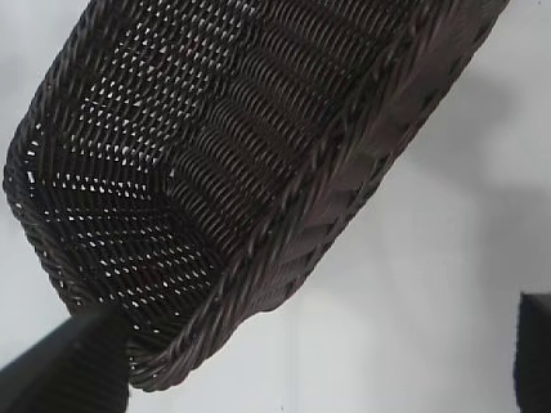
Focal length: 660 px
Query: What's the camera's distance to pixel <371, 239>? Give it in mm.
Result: Roughly 351 mm
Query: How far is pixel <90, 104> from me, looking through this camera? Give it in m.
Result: Roughly 0.395 m
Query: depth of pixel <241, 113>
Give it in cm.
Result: Roughly 41.5 cm
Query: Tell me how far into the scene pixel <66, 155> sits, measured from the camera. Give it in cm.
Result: Roughly 39.5 cm
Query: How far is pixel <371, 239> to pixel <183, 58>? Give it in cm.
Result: Roughly 16.7 cm
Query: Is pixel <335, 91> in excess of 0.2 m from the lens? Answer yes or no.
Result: Yes
